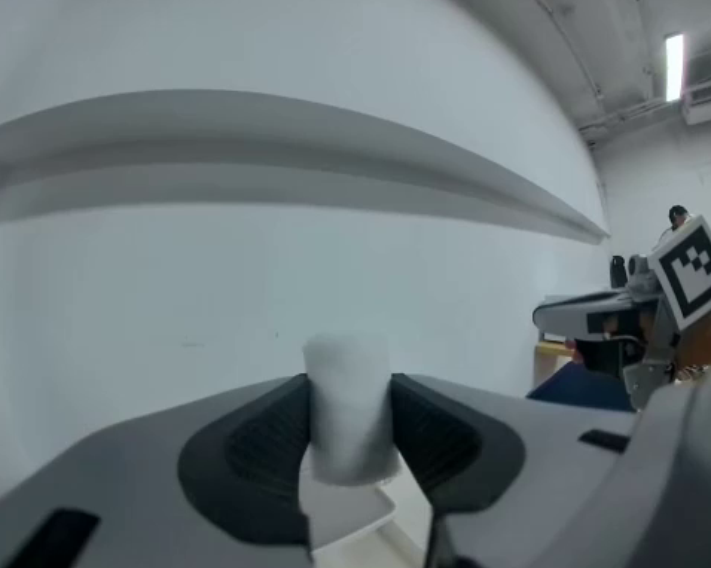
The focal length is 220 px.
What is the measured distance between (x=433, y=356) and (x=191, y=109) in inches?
32.60

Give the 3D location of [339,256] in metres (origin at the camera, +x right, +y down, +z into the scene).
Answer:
(-0.036, -0.064, 0.514)

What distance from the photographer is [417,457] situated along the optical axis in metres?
0.077

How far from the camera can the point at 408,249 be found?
0.604 m

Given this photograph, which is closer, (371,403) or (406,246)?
(371,403)

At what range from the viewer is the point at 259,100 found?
295mm

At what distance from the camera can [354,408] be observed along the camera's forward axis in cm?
9.1

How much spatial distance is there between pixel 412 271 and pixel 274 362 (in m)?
0.418

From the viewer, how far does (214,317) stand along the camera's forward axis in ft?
1.293

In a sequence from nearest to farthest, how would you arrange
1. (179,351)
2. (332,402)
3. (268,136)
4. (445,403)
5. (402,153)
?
1. (445,403)
2. (332,402)
3. (179,351)
4. (268,136)
5. (402,153)

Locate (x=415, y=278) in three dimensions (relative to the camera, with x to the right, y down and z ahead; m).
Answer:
(0.167, -0.013, 0.614)

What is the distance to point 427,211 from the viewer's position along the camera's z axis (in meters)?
0.641

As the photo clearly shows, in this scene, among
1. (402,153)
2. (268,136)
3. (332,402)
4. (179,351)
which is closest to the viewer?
(332,402)

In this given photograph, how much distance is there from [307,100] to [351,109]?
0.087 meters

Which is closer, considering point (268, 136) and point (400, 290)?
point (268, 136)

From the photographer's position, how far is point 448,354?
0.675 metres

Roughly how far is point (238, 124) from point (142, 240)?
300 millimetres

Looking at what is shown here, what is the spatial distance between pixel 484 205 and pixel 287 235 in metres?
0.751

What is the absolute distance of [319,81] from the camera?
31.9 cm

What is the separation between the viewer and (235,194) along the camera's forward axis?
16.06 inches

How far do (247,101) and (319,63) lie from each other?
0.167m

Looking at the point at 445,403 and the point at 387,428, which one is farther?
the point at 387,428

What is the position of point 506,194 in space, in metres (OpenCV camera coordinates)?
(0.677, -0.389, 0.856)
